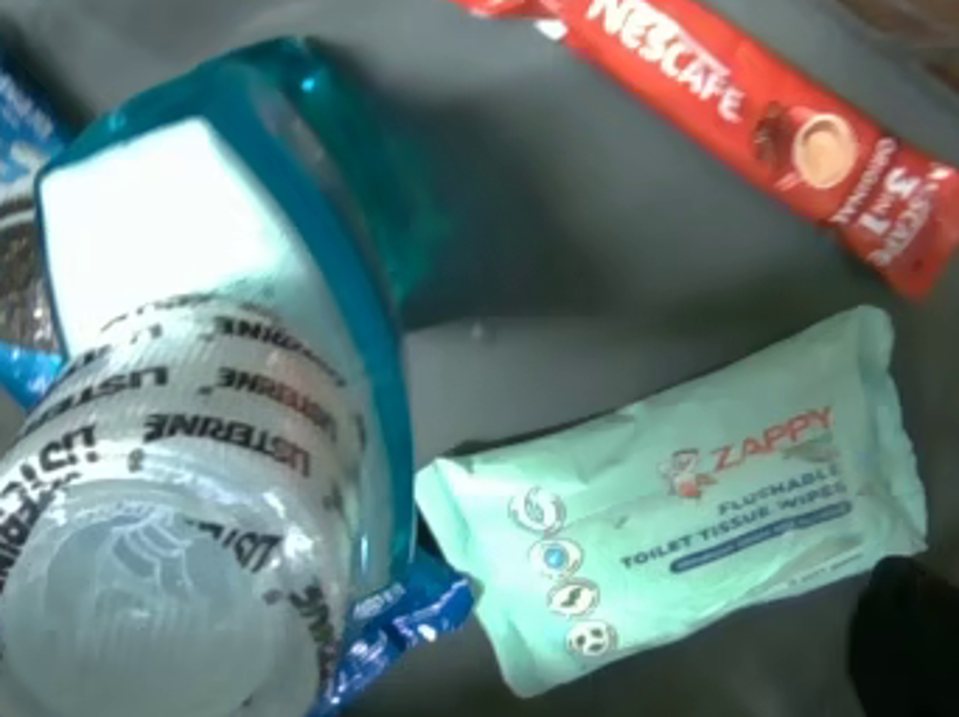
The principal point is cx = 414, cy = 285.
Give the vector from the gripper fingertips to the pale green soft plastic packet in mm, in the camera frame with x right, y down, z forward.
(83, 21, 141)
